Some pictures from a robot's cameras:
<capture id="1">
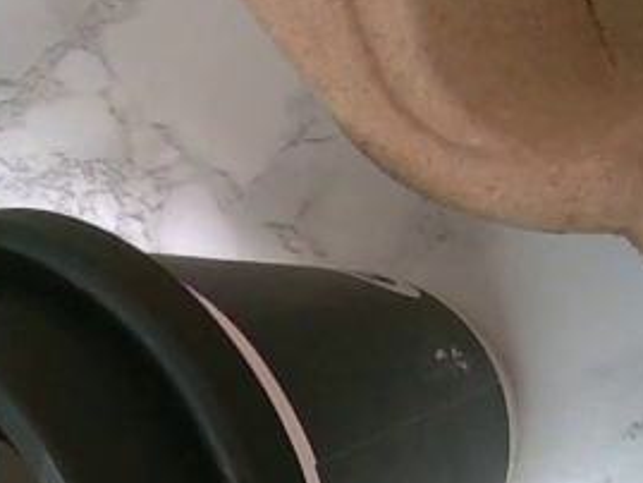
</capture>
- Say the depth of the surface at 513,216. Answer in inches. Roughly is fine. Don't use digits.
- Four inches.
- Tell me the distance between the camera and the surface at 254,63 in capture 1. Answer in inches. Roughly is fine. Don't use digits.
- Nine inches.
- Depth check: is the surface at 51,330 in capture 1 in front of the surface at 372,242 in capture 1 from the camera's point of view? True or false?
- True.
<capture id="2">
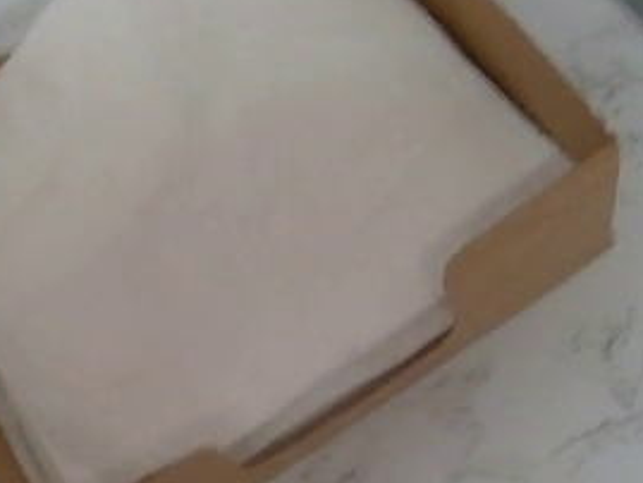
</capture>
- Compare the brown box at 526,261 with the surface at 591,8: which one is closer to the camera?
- The brown box at 526,261.
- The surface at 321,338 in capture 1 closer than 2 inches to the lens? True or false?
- False.
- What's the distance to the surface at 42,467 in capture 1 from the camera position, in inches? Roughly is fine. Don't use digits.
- Three inches.
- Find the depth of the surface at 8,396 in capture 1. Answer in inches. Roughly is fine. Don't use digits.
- Three inches.
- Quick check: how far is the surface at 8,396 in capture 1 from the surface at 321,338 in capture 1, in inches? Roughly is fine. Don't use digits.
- Two inches.
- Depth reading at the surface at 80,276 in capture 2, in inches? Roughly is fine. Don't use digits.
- Thirteen inches.
